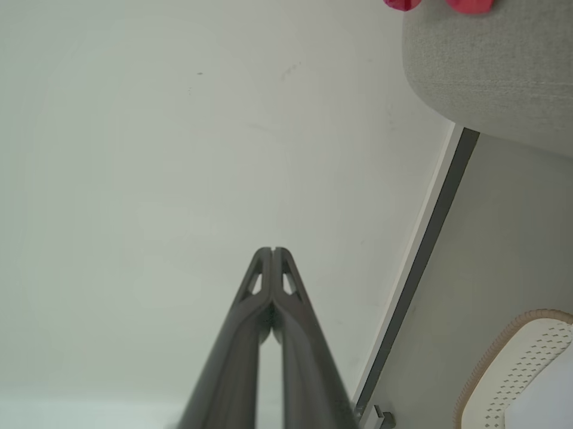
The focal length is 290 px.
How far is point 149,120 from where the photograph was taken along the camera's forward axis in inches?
22.78

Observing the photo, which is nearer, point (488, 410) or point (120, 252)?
point (488, 410)

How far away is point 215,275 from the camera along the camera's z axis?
748mm

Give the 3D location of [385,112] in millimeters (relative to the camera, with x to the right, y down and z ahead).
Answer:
(203, -210, 621)

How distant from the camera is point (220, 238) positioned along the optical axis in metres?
0.70

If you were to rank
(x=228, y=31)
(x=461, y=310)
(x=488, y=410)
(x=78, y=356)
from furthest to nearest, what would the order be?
1. (x=78, y=356)
2. (x=461, y=310)
3. (x=228, y=31)
4. (x=488, y=410)

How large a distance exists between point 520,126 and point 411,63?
0.481 ft

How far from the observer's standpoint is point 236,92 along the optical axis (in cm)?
57.5

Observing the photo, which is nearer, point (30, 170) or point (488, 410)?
point (488, 410)

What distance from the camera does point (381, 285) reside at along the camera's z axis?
81.6 centimetres

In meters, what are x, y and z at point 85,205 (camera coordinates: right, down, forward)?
(-0.450, -0.022, 0.634)

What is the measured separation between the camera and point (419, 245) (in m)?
0.76

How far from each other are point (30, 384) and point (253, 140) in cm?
106.9

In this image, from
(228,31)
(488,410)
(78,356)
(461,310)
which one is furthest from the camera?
(78,356)

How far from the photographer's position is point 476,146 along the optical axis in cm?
66.6

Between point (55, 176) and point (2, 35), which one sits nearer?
point (2, 35)

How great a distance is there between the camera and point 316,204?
0.69 m

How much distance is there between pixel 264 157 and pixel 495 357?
0.53 m

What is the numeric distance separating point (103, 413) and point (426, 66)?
4.358 ft

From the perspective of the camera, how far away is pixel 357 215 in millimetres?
717

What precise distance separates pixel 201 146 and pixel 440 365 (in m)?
0.77

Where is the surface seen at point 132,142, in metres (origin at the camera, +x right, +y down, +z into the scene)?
(-0.313, -0.147, 0.592)

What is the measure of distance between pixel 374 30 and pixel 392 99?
13.0 centimetres
